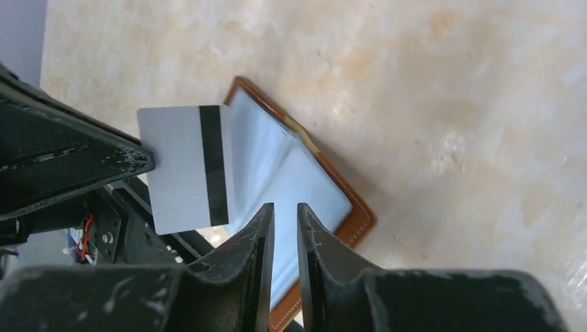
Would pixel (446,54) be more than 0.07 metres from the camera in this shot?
yep
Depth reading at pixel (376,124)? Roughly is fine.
roughly 0.17 metres
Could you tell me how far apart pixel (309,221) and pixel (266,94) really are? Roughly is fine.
roughly 0.13 metres
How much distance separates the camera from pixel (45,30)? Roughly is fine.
roughly 0.47 metres
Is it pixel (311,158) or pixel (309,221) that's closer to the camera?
pixel (309,221)
